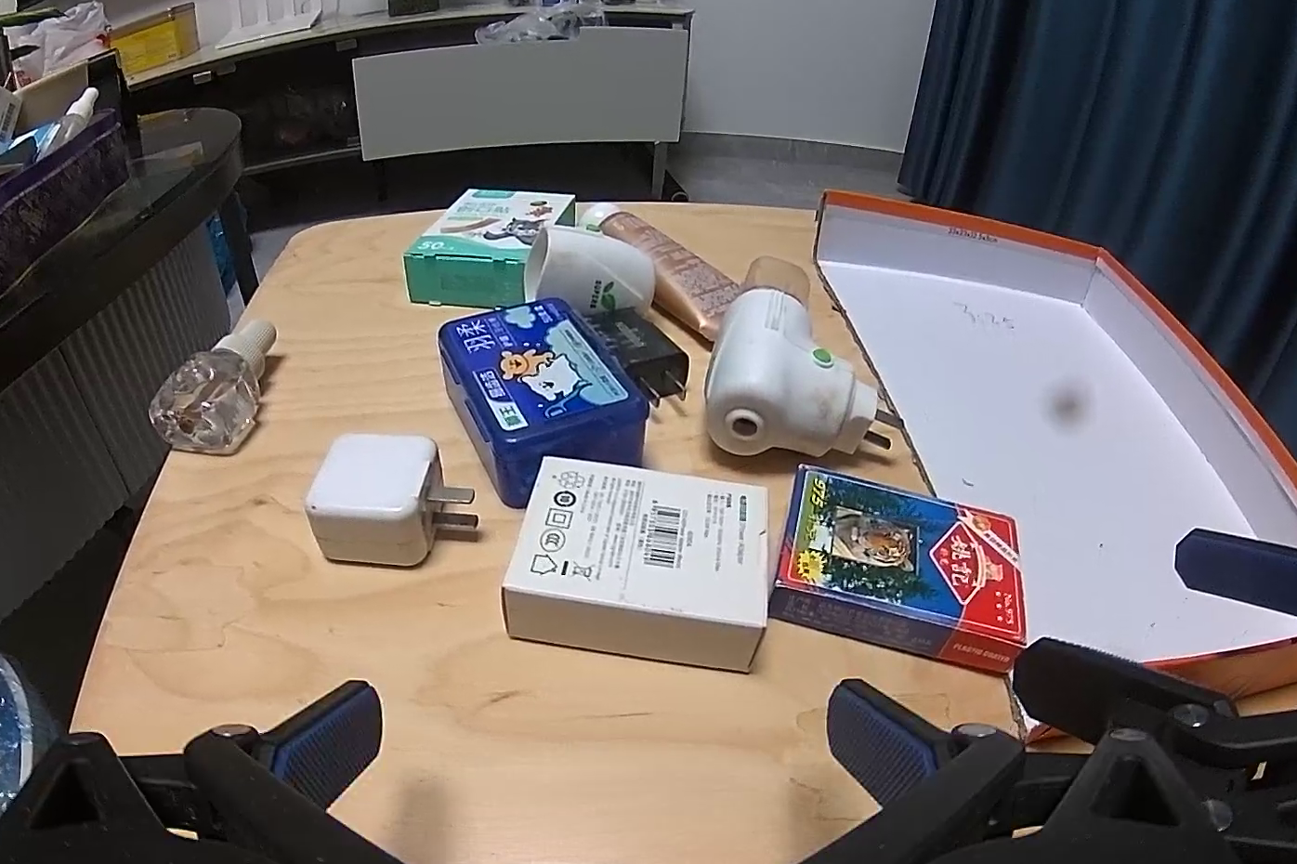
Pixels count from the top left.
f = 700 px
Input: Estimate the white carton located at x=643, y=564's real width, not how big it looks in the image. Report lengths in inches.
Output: 2.9 in
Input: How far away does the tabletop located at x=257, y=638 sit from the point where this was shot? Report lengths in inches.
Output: 8.4 in
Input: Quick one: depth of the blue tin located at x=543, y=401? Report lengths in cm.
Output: 24.3 cm
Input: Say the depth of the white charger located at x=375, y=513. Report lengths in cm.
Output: 22.0 cm
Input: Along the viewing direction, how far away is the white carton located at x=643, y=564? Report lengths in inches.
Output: 7.9 in
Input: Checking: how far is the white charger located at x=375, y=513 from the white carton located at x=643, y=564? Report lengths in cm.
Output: 9.0 cm
